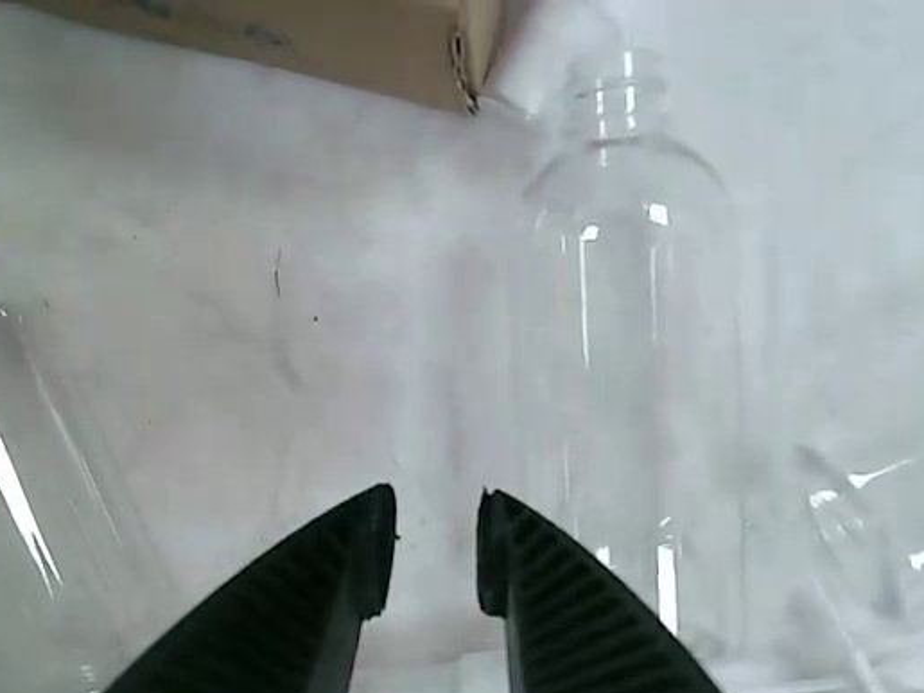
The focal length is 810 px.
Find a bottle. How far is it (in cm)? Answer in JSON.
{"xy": [623, 291], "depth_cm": 18.1}
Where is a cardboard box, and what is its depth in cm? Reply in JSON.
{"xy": [424, 52], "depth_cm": 15.6}
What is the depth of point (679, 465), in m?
0.182
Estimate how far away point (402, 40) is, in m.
0.153
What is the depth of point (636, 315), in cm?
18.1
